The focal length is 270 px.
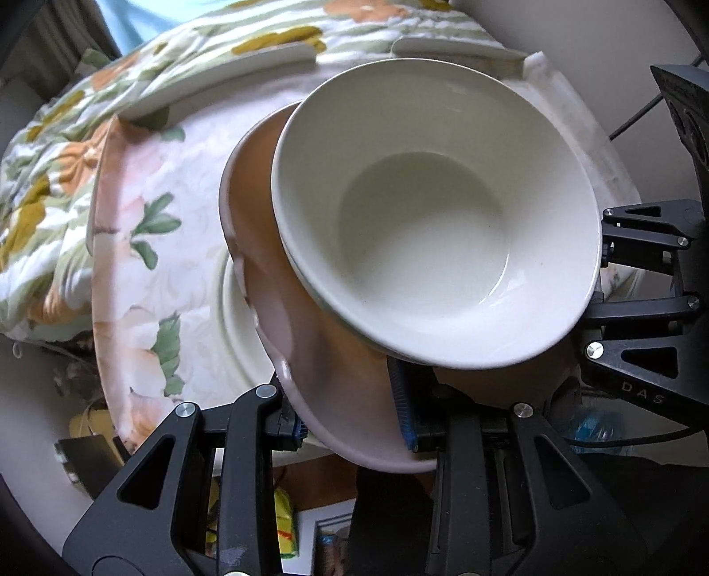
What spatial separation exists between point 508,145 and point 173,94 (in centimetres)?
37.7

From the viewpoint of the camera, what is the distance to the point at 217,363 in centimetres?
19.6

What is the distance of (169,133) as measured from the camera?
248mm

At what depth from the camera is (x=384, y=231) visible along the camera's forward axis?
123mm

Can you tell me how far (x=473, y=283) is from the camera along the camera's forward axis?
11.7 cm

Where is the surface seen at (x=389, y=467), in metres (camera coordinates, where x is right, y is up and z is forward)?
(0.010, -0.057, 0.065)

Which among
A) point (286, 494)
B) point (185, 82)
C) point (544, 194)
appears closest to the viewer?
point (544, 194)

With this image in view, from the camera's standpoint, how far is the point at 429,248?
0.122m

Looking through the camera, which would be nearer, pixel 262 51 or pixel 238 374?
pixel 238 374

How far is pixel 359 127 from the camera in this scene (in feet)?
0.352

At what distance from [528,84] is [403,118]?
1.523ft

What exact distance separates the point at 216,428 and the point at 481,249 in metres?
0.130

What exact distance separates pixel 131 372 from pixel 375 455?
0.814ft

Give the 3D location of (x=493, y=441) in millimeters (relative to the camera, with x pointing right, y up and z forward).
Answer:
(42, -51, 64)

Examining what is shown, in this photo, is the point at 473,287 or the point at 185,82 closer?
the point at 473,287

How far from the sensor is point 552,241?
3.81 inches

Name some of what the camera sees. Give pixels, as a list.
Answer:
- pink dish [337, 399]

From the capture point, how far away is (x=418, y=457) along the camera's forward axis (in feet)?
0.220
